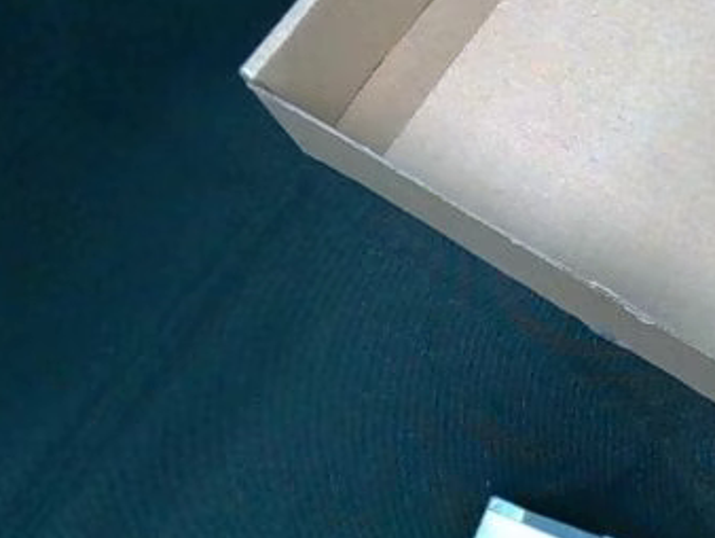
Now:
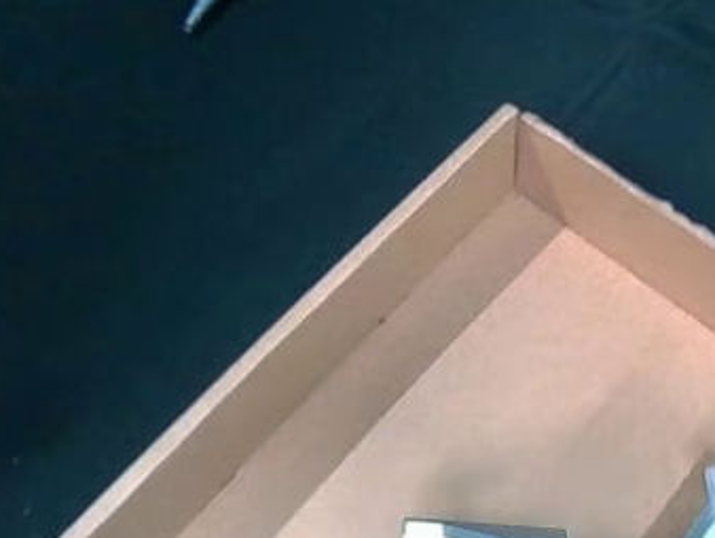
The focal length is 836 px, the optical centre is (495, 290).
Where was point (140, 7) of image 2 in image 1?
out of view
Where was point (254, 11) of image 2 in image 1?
out of view
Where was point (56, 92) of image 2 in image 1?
out of view
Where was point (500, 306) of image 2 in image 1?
out of view
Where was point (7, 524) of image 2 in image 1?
hidden
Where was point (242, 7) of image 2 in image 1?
out of view
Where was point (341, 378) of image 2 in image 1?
out of view
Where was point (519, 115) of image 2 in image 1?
out of view
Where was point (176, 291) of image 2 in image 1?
out of view
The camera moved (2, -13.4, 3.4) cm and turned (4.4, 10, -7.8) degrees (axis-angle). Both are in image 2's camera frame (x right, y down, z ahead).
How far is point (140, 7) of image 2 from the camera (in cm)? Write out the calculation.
In image 1: out of view, so can't triangulate
Depth ≈ 31.4 cm
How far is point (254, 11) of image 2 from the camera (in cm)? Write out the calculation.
In image 1: out of view, so can't triangulate
Depth ≈ 31.5 cm
